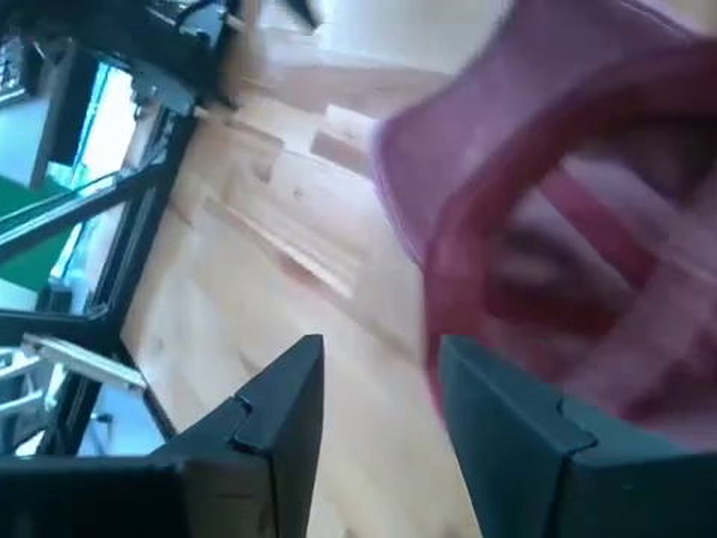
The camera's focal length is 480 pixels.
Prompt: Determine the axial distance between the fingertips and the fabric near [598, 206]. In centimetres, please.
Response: 15.5

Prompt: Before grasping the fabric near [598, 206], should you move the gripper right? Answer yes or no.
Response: Yes

